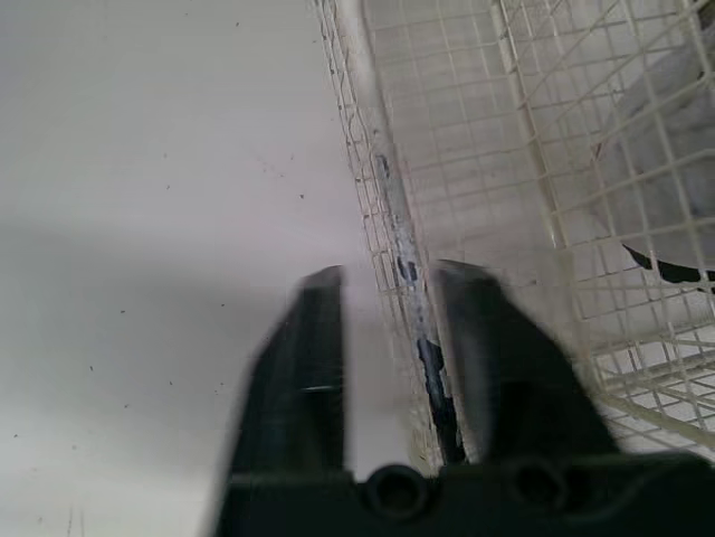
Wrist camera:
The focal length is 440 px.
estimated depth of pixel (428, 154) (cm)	19.3
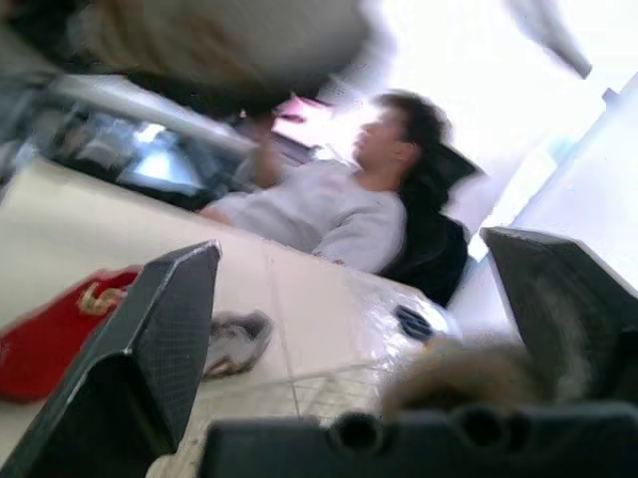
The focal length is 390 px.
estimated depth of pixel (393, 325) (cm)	77.9
